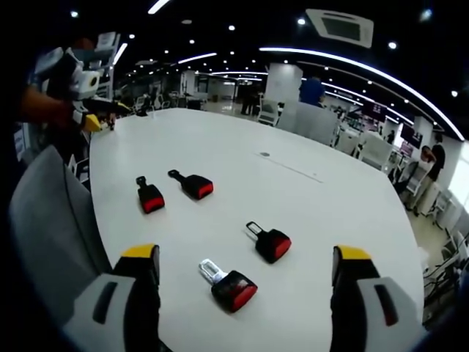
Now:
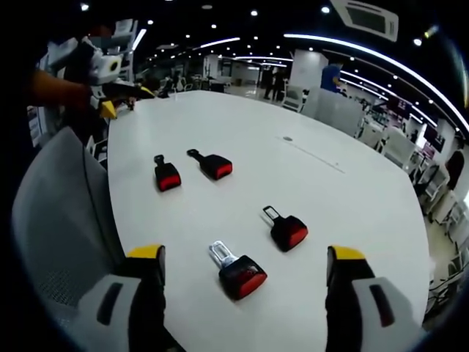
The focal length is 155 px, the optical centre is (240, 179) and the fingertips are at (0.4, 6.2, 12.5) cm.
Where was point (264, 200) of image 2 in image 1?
[247, 215]
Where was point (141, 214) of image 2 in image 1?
[128, 236]
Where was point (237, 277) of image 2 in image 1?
[229, 291]
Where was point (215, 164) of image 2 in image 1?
[196, 184]
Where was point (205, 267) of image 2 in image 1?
[197, 284]
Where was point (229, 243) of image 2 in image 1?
[217, 261]
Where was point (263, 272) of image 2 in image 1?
[253, 284]
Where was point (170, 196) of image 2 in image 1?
[155, 217]
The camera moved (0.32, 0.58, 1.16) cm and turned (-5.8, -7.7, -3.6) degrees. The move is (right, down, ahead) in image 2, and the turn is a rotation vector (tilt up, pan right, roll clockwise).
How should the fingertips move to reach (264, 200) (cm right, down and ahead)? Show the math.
Match in image 1: (247, 215)
Lens distortion: small
Without the rotation = (247, 215) rotated by (5.8, 7.7, 3.6) degrees = (266, 200)
Parallax in x = 266 − 264 = 2 px, too small to triangulate
Estimated depth ≈ 30.3 cm
Right of the camera ≈ 4.9 cm
Down from the camera ≈ 4.2 cm
Offset = (right, down, depth) − fingertips = (4.9, 4.2, 30.3) − (0.4, 6.2, 12.5) = (4.5, -2.0, 17.8) cm
Between the fingers? no
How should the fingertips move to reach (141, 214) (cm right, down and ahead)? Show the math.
Match in image 1: (128, 236)
Lens distortion: too large to triangulate
Estimated depth ≈ 24.1 cm
Right of the camera ≈ -18.5 cm
Down from the camera ≈ 6.5 cm
Offset = (right, down, depth) − fingertips = (-18.5, 6.5, 24.1) − (0.4, 6.2, 12.5) = (-18.9, 0.3, 11.6) cm
Between the fingers? no
